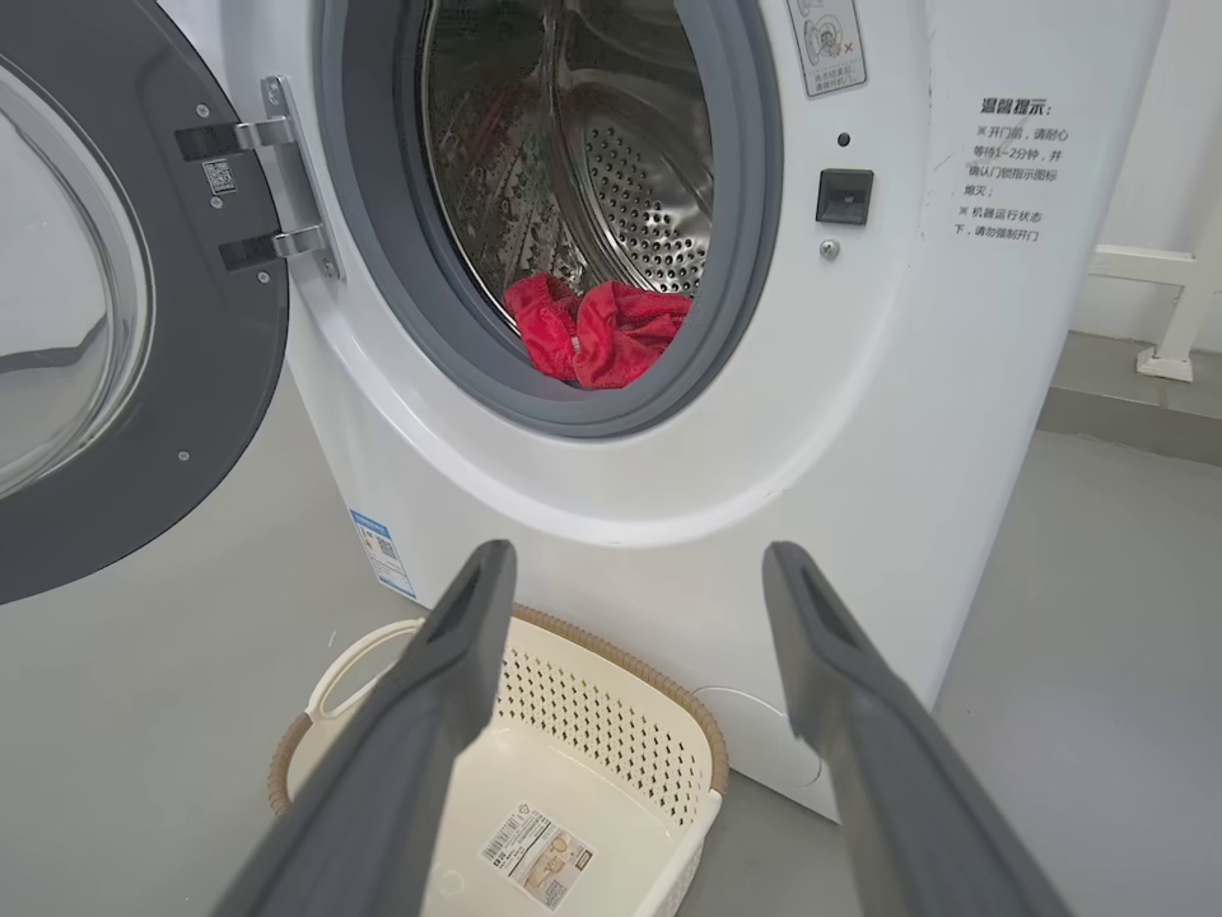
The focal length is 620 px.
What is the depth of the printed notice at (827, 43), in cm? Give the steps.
Real span ≈ 2.4 cm
Edges: (798, 49), (860, 38)
Span in pixels = √((860 − 798)² + (49 − 38)²) = 63 px
Distance = focal length × real span ÷ span in pixels = 620 × 2.4 ÷ 63 = 23.6 cm
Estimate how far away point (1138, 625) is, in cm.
67.2
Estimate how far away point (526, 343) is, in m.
0.50
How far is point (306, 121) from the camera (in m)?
0.44
